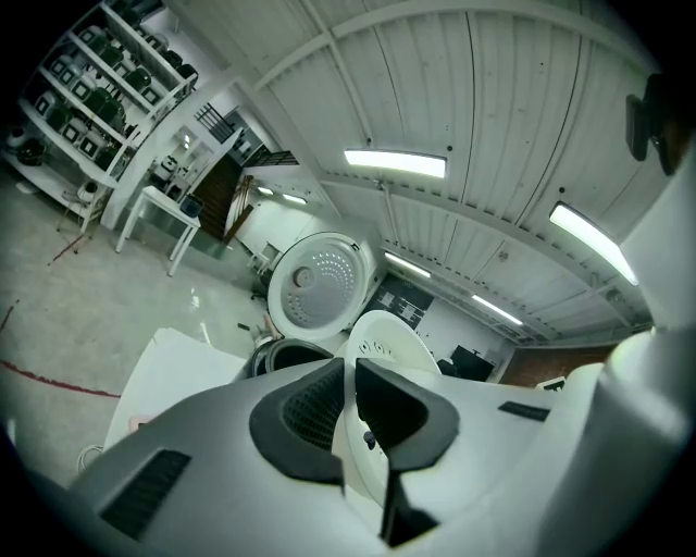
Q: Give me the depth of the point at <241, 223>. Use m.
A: roughly 3.852 m
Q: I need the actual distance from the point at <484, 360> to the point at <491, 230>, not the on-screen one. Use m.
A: roughly 3.977 m
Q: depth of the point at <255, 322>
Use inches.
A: roughly 82.6 in
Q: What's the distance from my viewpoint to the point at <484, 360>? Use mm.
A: roughly 3491 mm
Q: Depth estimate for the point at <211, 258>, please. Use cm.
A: roughly 233.8 cm
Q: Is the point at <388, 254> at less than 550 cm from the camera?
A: yes
